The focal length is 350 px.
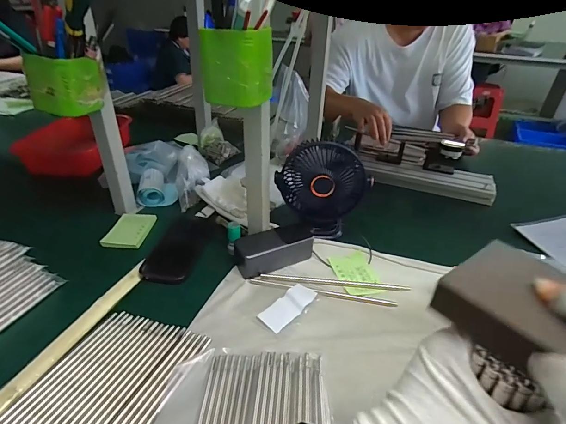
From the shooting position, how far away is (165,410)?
0.390 m

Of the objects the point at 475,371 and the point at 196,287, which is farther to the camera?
the point at 196,287

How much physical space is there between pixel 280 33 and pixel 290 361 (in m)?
0.755

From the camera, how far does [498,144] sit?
3.627ft

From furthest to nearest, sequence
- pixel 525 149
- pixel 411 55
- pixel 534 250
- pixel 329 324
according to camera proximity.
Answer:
pixel 411 55 > pixel 525 149 > pixel 534 250 > pixel 329 324

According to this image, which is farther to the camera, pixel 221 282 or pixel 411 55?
pixel 411 55

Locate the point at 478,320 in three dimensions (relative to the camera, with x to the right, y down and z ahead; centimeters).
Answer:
(10.6, 5.9, 18.9)

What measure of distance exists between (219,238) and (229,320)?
197 millimetres

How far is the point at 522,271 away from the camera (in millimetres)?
203

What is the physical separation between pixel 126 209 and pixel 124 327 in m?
0.307

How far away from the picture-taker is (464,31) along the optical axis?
1.174 meters

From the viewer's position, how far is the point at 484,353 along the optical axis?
185 mm

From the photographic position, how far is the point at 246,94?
0.401 meters

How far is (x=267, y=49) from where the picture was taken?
1.373 feet

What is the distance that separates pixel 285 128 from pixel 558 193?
86.2cm

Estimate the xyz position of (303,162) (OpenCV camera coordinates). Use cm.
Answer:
(3.7, -8.9, 62.3)

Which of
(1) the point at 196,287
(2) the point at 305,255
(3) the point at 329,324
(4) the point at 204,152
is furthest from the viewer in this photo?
(4) the point at 204,152

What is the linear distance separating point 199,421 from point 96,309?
0.246 metres

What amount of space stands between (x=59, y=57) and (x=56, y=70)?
23 mm

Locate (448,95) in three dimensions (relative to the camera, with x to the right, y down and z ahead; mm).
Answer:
(598, -422, 1253)

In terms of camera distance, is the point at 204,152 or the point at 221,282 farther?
the point at 204,152

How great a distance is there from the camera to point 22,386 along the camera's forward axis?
0.414 m

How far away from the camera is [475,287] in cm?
19.4
